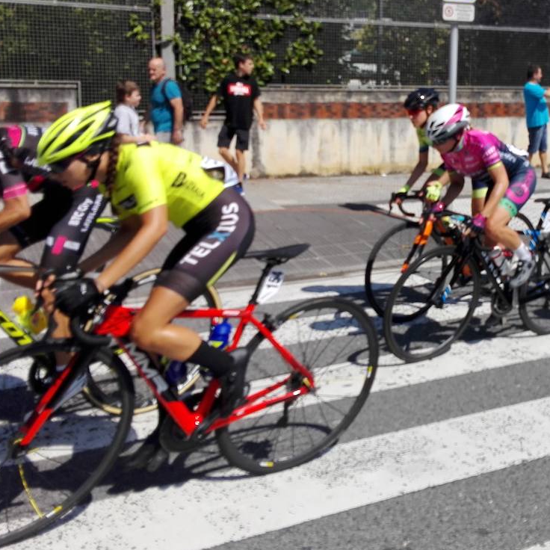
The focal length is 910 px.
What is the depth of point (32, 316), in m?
4.438
